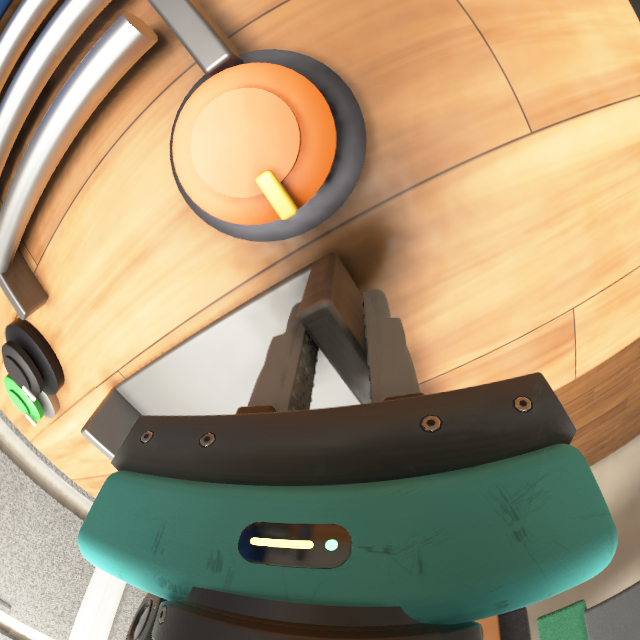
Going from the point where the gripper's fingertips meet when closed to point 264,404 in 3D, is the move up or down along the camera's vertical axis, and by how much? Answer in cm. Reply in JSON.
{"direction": "down", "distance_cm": 3.0}

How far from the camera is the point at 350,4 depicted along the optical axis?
0.314 feet

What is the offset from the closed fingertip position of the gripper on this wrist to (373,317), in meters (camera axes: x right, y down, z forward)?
(0.011, 0.003, -0.031)

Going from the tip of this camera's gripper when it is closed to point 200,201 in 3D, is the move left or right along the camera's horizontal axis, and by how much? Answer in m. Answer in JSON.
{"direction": "left", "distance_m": 0.066}

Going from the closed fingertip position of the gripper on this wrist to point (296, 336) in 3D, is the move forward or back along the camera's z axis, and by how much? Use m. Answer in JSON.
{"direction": "back", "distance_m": 0.030}

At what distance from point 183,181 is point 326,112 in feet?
0.23

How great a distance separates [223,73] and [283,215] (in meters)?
0.07

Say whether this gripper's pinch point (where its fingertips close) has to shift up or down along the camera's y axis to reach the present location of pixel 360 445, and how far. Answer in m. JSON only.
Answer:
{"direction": "down", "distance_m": 0.028}

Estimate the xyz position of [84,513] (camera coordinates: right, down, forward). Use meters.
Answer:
(-1.057, 0.868, 0.865)

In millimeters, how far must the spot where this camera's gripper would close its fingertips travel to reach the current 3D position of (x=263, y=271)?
59

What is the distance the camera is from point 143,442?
67mm

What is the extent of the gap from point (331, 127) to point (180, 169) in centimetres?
7.0

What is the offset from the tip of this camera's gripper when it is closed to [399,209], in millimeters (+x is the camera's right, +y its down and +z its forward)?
(33, -57, 2)

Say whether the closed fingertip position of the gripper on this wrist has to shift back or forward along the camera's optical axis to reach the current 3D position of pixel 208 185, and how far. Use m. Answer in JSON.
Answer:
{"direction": "back", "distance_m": 0.036}

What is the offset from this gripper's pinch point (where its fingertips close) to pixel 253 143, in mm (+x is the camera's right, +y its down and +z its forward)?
(-38, -68, -46)

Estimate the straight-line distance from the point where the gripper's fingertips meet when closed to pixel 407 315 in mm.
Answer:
57

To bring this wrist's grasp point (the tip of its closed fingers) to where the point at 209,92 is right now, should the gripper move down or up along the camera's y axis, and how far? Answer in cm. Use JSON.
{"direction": "up", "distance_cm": 9.4}

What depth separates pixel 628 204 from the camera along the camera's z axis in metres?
0.12

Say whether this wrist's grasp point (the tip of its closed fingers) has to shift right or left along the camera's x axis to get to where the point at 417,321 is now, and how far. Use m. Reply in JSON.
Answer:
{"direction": "right", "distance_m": 0.052}

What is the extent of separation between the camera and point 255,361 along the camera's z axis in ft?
0.68
